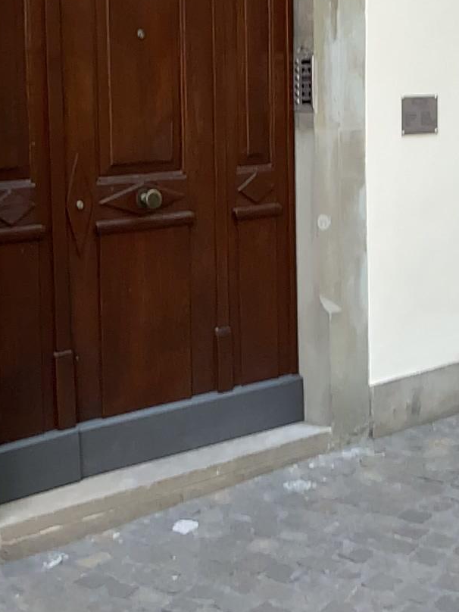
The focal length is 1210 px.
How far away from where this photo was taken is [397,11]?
14.4 feet

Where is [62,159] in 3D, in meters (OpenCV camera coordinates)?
(-0.52, -0.46, 3.77)

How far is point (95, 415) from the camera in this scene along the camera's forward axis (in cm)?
401

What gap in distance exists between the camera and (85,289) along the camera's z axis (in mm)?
3910

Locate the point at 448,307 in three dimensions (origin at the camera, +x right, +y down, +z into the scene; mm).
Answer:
(876, 5, 4843)

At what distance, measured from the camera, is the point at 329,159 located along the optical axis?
4.39 meters

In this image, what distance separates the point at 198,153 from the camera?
4.15 m

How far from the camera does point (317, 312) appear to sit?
4500mm

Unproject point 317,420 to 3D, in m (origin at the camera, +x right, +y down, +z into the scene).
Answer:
(0.33, 0.42, 4.60)

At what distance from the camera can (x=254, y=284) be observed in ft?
14.4

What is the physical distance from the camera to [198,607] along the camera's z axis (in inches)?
129

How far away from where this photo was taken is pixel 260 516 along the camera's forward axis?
3.85m
